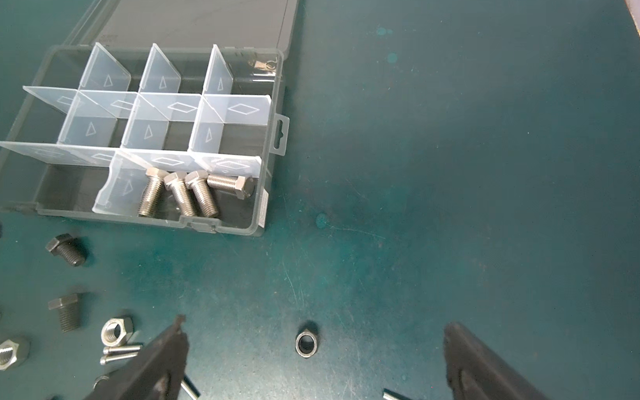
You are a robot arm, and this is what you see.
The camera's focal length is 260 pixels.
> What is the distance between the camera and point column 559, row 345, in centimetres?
I'd estimate 24.9 cm.
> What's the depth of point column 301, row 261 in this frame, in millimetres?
281 mm or so.
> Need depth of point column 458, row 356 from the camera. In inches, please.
I'd estimate 3.5 in.
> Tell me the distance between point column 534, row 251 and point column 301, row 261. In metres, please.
About 0.235 m.
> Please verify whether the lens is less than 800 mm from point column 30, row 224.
yes
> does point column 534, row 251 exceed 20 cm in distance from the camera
yes
